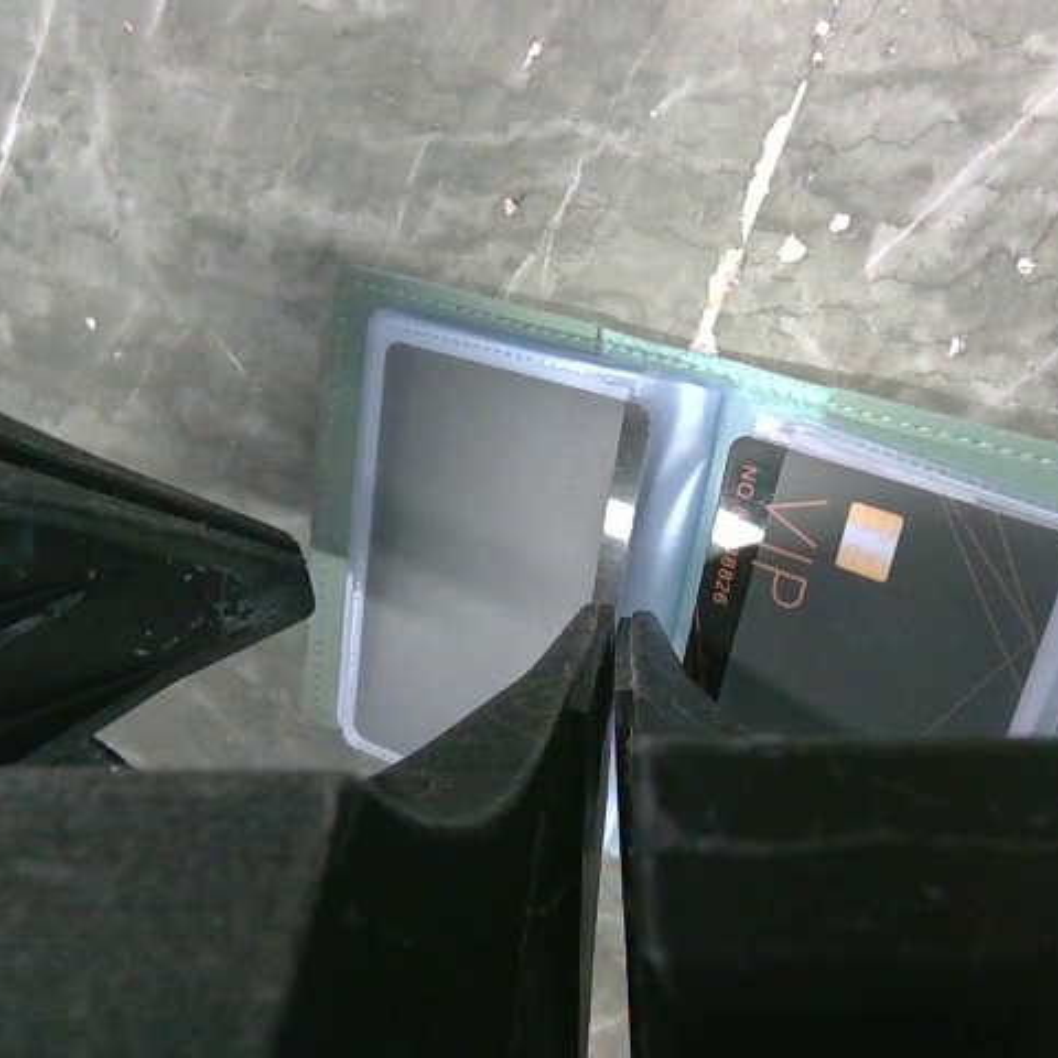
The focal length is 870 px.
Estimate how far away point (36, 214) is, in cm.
21.1
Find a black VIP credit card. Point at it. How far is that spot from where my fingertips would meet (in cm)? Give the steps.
Where the fingertips would meet: at (631, 621), depth: about 14.9 cm
Black VIP credit card: at (869, 605), depth: about 14.5 cm
Forward = object depth - fingertip depth = 14.5 - 14.9 = -0.4 cm
Right of the fingertips: about 4.0 cm
Down from the fingertips: about -0.3 cm
Straight-line distance = sqrt(forward^2 + right^2 + down^2) = sqrt((-0.4)^2 + 4.0^2 + (-0.3)^2) = 4.0 cm
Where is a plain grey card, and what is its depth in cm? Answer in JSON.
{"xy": [492, 472], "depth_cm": 17.3}
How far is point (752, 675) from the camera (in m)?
0.155
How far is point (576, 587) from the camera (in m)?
0.170
